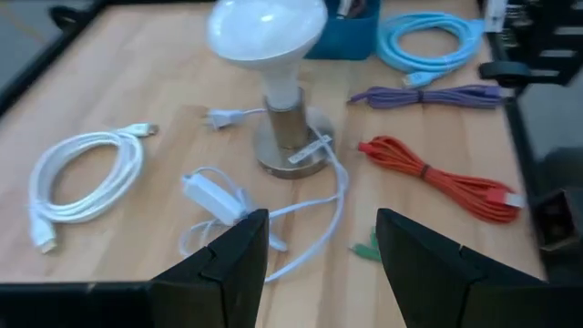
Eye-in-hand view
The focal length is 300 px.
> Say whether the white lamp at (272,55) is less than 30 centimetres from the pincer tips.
yes
